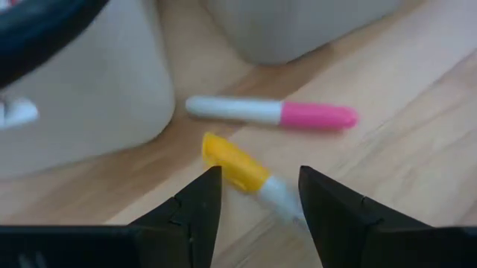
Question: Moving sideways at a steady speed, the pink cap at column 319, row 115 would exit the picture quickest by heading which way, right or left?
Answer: right

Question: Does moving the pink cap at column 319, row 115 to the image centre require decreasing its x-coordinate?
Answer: yes

